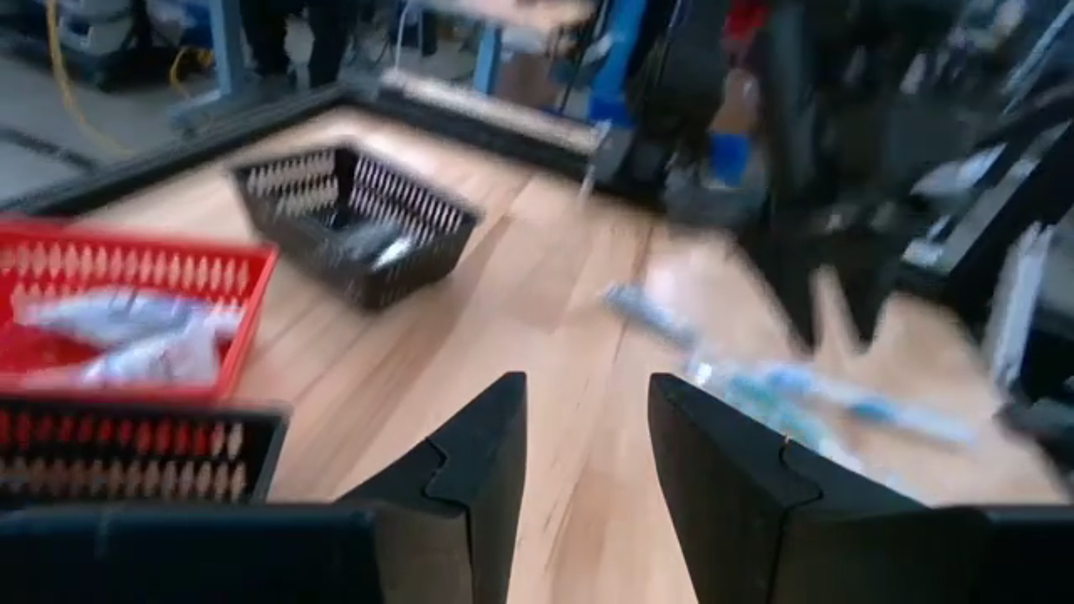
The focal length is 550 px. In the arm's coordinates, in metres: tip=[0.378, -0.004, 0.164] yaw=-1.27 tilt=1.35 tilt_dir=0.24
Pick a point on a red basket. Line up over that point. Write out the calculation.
Red basket: at (61, 259)
Spot straight below the gripper: below the picture
Gap right in the picture: about -0.248 m
Gap up in the picture: about 0.177 m
Picture right, in the arm's axes = (cos(yaw), sin(yaw)) = (cos(-1.27), sin(-1.27)) = (0.296, -0.955)
Picture up, in the arm's axes = (-sin(yaw), cos(yaw)) = (0.955, 0.296)
Move = gap right * picture right + gap up * picture up = -0.248 * (0.296, -0.955) + 0.177 * (0.955, 0.296) = (0.096, 0.289) m
Goal = tip + move = (0.378, -0.004) + (0.096, 0.289) = (0.474, 0.285) m
Distance to move = sqrt(0.096^2 + 0.289^2) = 0.305 m
Lined up before the move (within 0.02 m)? 0.305 >= 0.02, so no
